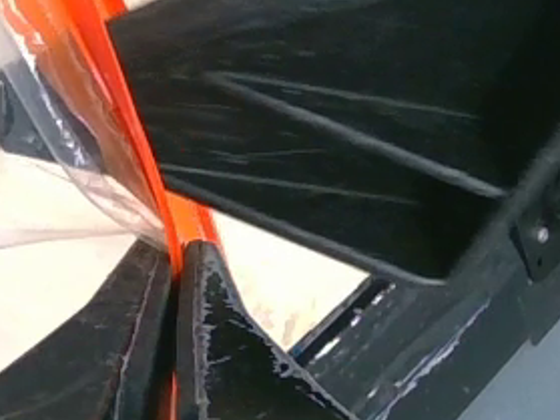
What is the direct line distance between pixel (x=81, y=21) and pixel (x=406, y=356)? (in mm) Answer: roughly 432 millimetres
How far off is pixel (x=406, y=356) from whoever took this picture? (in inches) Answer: Depth: 20.8 inches.
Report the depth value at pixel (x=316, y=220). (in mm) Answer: Close to 143 millimetres.
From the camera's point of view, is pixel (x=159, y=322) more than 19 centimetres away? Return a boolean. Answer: False
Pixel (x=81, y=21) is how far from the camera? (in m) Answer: Looks like 0.124 metres.
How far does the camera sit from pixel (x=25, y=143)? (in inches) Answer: Around 5.4 inches.
